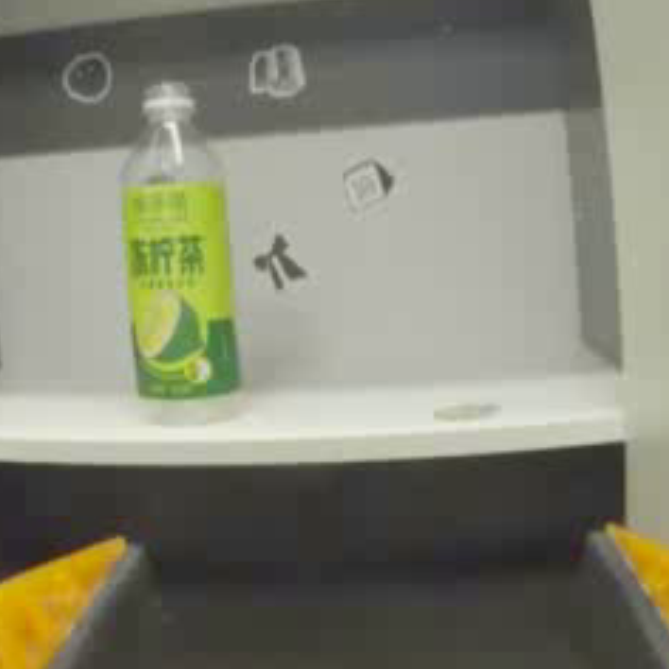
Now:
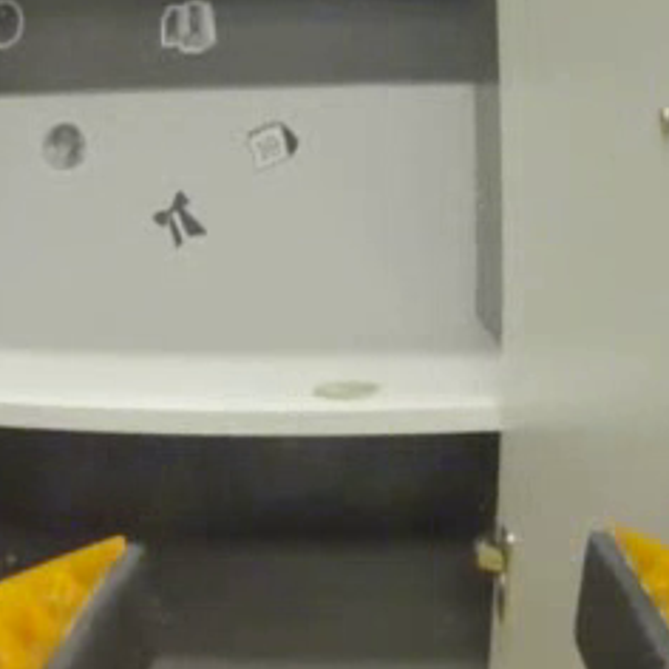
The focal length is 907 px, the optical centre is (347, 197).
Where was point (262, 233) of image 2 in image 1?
[365, 271]
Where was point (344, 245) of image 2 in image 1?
[447, 277]
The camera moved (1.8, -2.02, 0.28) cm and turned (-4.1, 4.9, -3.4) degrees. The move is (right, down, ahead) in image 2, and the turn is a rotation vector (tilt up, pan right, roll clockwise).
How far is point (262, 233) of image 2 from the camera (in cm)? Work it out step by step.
Same point in image 1: (365, 271)
Lens distortion: too large to triangulate
Estimated depth ~ 74.4 cm
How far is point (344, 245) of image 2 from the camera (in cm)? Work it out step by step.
Same point in image 1: (447, 277)
Lens distortion: too large to triangulate
Estimated depth ~ 74.4 cm
